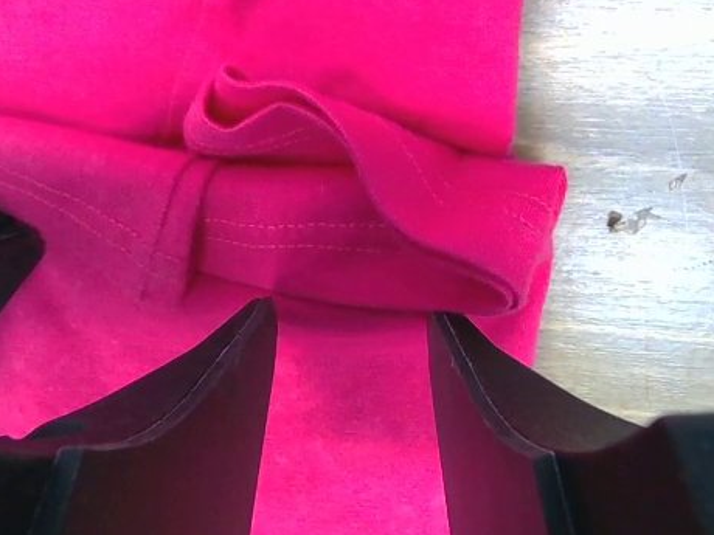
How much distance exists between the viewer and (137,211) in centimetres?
14.8

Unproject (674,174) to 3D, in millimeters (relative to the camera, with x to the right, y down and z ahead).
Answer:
(77, -23, 144)

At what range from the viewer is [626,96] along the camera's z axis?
13.9cm

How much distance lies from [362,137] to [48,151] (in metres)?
0.081

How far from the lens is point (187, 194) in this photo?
144mm

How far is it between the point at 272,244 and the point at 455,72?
58mm

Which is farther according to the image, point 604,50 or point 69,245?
point 69,245

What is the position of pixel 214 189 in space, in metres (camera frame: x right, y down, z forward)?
(-0.033, -0.018, 0.144)

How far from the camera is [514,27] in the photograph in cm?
12.7

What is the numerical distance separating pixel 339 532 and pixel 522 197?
12.6 centimetres

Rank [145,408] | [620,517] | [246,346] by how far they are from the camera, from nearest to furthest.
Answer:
1. [620,517]
2. [145,408]
3. [246,346]

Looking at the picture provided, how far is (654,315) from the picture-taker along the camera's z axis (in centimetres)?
15.8

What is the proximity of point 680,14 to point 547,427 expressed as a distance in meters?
0.107

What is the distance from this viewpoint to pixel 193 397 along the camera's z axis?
8.9 centimetres

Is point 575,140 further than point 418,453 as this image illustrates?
No

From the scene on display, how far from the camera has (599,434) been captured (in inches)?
2.74

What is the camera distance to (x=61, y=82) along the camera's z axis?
0.495ft

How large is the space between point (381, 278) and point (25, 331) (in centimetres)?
11.3

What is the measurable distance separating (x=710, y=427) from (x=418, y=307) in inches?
4.58

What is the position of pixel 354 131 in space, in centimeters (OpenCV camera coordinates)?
(0.0, -2.8, 12.3)

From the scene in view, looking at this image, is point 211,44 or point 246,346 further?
point 211,44

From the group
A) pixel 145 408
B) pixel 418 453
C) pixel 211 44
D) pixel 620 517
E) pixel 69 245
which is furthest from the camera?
pixel 418 453

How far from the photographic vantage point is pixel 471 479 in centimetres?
8.7
